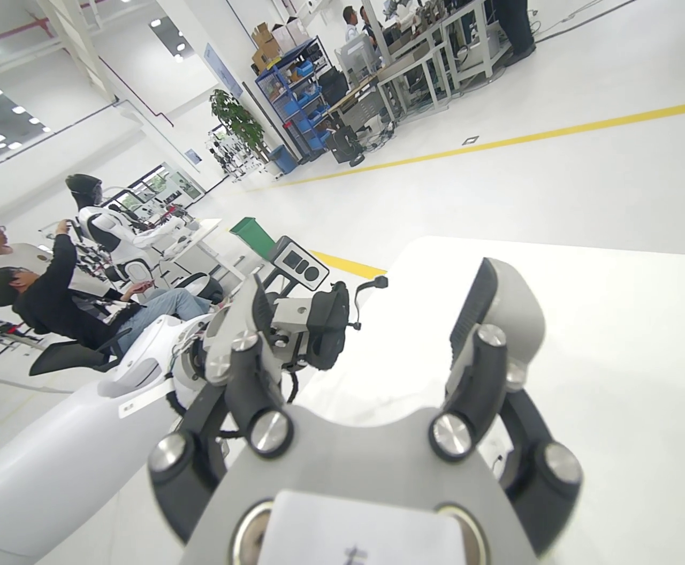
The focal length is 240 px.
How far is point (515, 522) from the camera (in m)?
0.045
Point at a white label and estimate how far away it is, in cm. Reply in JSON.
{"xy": [310, 528], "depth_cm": 4.4}
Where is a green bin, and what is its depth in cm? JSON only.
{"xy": [248, 230], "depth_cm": 236.2}
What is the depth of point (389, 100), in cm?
362.7
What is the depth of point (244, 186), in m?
5.655
